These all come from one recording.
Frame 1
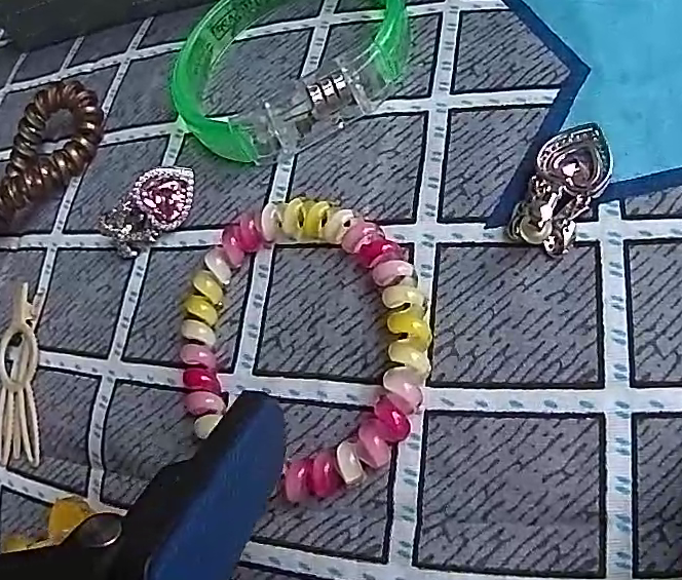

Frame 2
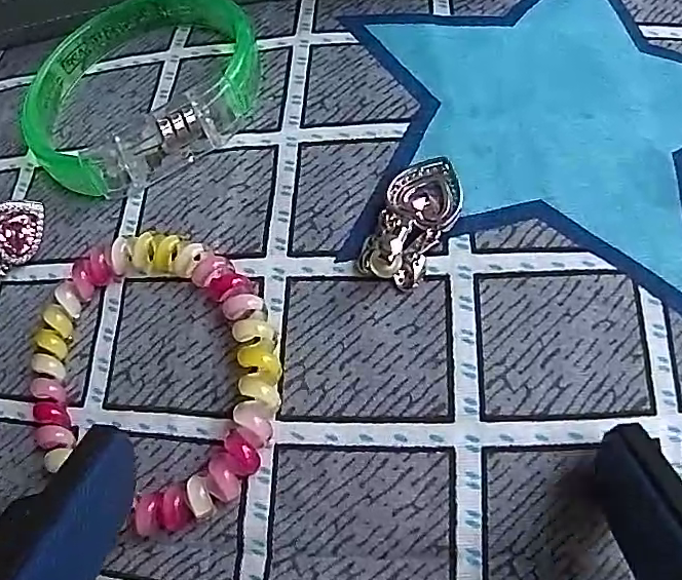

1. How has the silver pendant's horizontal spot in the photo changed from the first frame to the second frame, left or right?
left
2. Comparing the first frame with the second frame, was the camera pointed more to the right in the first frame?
no
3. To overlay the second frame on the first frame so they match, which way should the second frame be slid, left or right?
right
